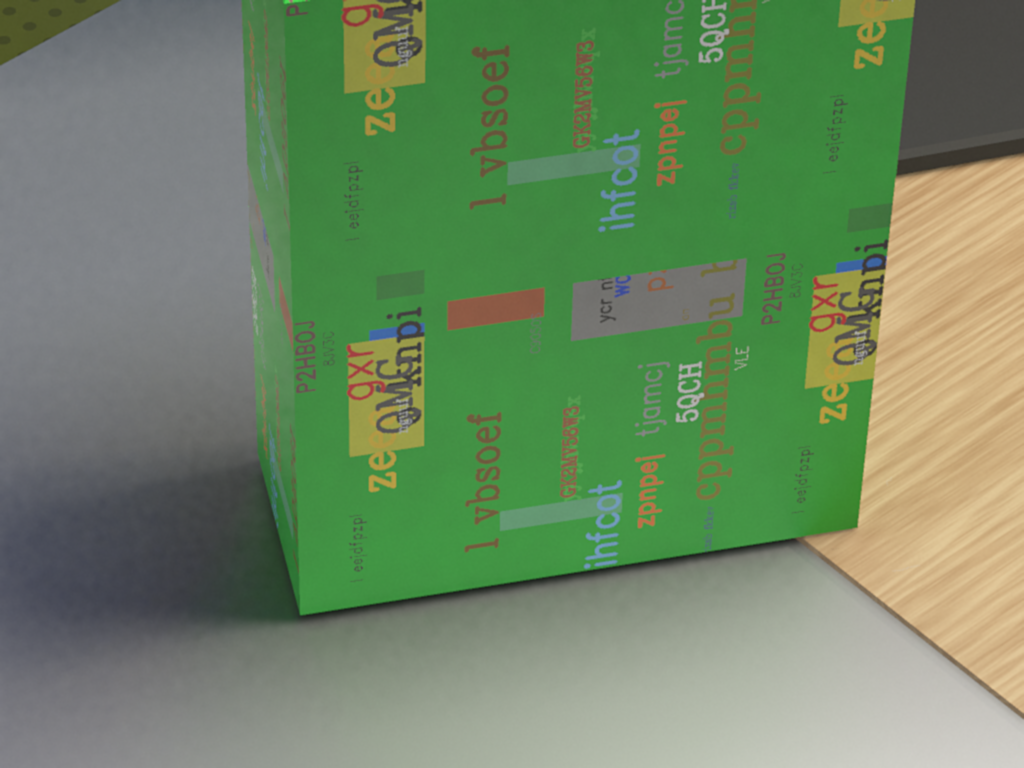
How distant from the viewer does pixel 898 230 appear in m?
1.22

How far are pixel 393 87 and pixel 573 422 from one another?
0.427ft

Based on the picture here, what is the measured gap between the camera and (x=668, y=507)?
1103mm

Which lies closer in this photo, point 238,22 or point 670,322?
point 670,322

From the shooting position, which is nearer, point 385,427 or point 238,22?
point 385,427

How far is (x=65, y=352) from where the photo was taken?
3.854 feet

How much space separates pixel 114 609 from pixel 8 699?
4.1 centimetres

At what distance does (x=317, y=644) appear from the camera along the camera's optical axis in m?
1.10

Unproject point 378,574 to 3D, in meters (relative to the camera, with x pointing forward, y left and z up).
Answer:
(1.095, 0.035, -0.051)

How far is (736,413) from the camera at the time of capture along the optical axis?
1.08 meters

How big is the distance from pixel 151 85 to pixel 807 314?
280mm

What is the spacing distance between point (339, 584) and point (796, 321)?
14.1 cm

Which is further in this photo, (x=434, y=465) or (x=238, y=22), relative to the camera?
(x=238, y=22)

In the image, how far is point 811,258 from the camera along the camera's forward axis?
3.447 feet

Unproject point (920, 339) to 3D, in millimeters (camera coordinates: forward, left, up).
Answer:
(1181, -117, 13)

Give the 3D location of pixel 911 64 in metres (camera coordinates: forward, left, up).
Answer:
(1.255, -0.122, 0.097)

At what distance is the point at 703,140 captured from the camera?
39.92 inches

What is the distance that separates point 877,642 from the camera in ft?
3.61

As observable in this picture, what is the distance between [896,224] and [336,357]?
9.56 inches

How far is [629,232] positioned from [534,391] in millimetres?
56

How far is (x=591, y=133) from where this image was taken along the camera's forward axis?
1.00 meters
